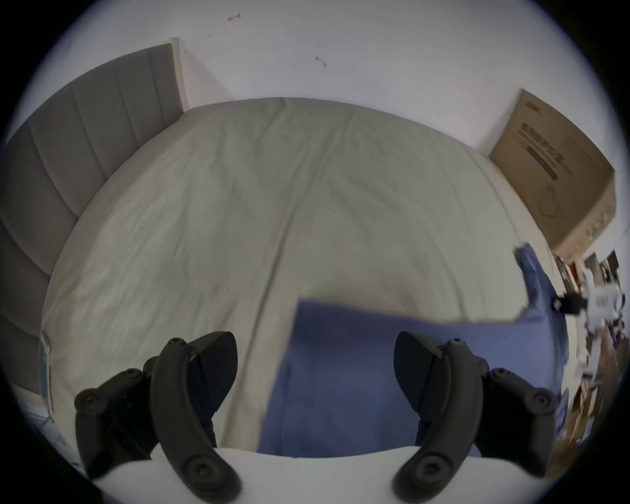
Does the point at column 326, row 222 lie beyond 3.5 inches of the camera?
Yes
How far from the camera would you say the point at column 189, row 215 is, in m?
0.203
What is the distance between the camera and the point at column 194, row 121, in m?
0.410
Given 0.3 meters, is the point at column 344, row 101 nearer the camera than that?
No
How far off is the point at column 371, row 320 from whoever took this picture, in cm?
15.5
